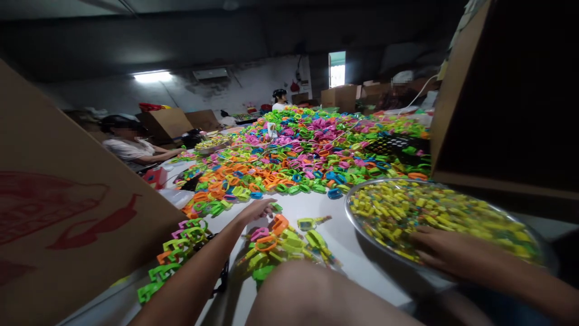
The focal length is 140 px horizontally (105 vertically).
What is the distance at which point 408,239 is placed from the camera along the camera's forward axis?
0.323 m

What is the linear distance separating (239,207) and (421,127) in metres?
1.229

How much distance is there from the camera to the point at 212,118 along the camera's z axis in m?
4.440

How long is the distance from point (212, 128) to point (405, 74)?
15.972 feet

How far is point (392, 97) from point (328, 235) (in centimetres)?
234.0

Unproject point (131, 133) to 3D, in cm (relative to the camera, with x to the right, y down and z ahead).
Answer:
(-167.5, -43.3, 154.6)

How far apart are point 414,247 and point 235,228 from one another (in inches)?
16.34

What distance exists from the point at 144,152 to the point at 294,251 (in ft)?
7.108

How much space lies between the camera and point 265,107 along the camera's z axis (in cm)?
529.6

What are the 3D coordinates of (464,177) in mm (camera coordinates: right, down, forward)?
(498, 50, 393)

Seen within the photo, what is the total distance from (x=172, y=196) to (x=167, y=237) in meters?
0.312

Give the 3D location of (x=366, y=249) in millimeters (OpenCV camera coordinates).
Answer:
(213, 297, 370)

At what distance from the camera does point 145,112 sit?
2313mm

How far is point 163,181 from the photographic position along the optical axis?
1023mm

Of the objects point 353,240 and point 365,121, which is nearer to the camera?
point 353,240

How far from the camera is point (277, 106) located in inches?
104.62

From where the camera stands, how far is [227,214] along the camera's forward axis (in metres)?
0.606

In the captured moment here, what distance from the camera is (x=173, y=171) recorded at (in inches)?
47.37

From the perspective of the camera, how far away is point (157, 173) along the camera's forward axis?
1.091 metres
